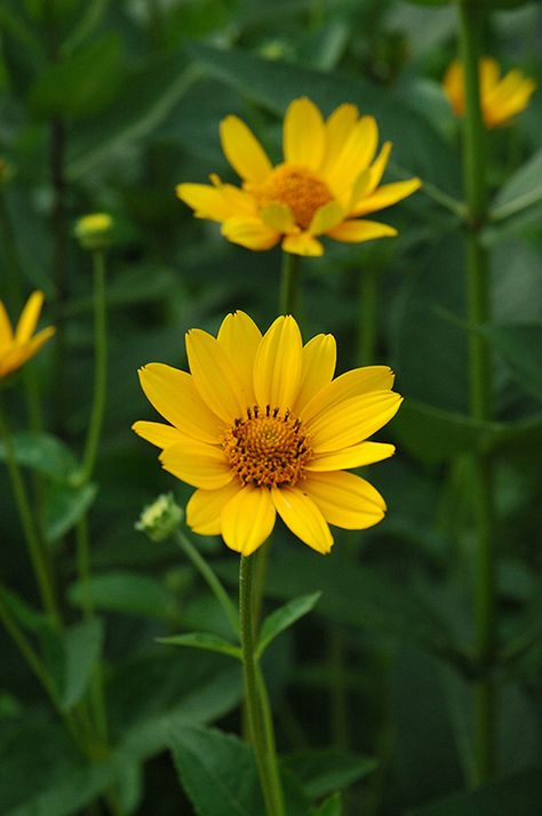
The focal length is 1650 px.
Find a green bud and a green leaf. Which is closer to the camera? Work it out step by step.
Green bud: pixel (160, 518), depth ≈ 41.6 cm
Green leaf: pixel (332, 95), depth ≈ 51.2 cm
Comparison: 41.6 < 51.2
Closer: green bud
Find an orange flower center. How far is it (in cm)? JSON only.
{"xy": [266, 448], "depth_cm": 37.1}
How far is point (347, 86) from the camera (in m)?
0.515
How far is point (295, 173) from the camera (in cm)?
45.9
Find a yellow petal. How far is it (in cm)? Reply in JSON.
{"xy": [214, 375], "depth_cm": 37.1}
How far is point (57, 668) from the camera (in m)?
0.465
